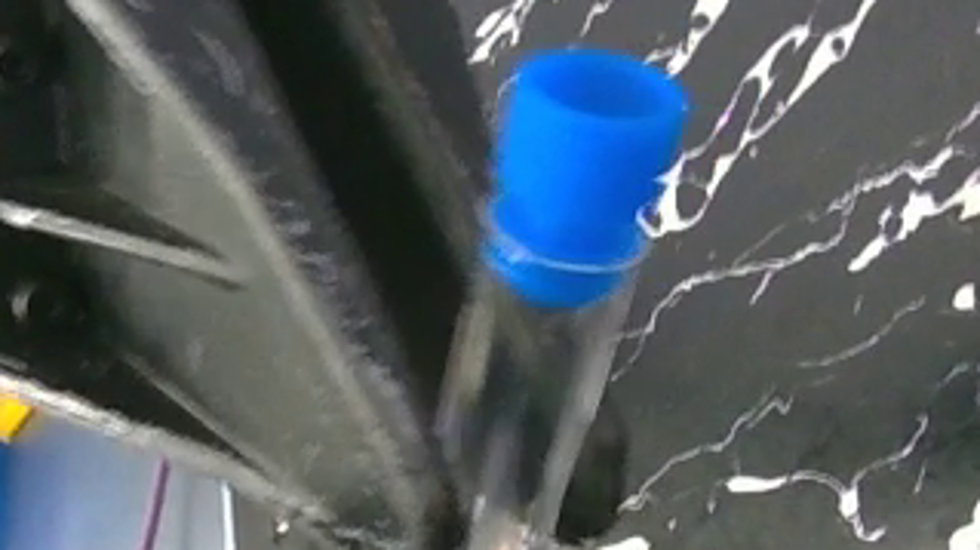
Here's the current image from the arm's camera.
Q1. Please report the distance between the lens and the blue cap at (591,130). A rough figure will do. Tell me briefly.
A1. Along the camera's viewing axis, the blue cap at (591,130) is 8 cm out.

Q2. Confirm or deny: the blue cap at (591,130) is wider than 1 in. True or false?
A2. False

